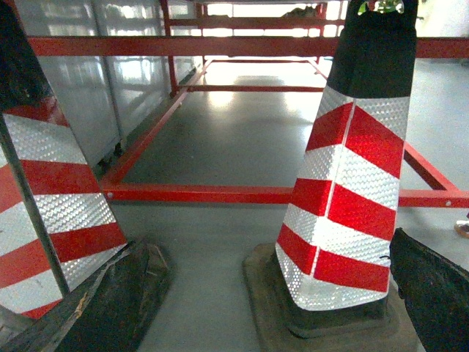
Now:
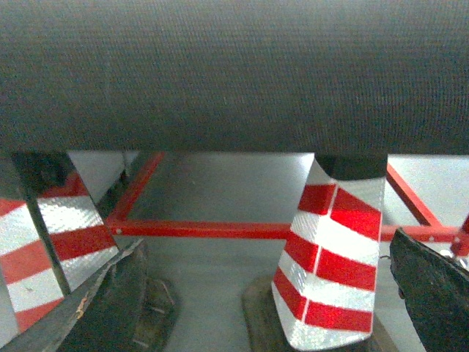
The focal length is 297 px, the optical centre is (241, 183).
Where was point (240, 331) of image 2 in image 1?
[241, 296]
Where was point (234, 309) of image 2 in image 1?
[235, 275]
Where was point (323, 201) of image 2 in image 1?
[338, 125]
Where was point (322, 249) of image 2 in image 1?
[336, 185]
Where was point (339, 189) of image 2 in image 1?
[357, 110]
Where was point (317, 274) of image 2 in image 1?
[329, 217]
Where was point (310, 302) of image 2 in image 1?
[320, 252]
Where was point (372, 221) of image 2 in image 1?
[394, 151]
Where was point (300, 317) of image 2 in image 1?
[308, 272]
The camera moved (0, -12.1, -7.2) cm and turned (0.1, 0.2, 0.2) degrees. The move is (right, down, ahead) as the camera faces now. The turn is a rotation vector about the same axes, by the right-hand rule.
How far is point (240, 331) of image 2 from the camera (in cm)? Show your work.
Same point in image 1: (241, 296)
Lens distortion: small
Without the rotation = (241, 296) rotated by (-0.1, -0.2, -0.2) degrees = (240, 297)
Parallax in y = 297 - 331 = -34 px
Pixels from centre = 297 - 183 = 114 px
Depth = (focal length * move down - pixels from centre * move ahead) / parallax = (297 * (-12.1) - 114 * (-7.2)) / (-34) = (-3593.7 - (-820.8)) / (-34) = -2772.9 / (-34) = 81.6 cm
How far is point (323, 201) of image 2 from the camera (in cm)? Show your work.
Same point in image 1: (338, 125)
Lens distortion: small
Without the rotation = (338, 125) rotated by (-0.1, -0.2, -0.2) degrees = (337, 125)
Parallax in y = 125 - 201 = -76 px
Pixels from centre = 125 - 183 = -58 px
Depth = (focal length * move down - pixels from centre * move ahead) / parallax = (297 * (-12.1) - (-58) * (-7.2)) / (-76) = (-3593.7 - 417.6) / (-76) = -4011.3 / (-76) = 52.8 cm
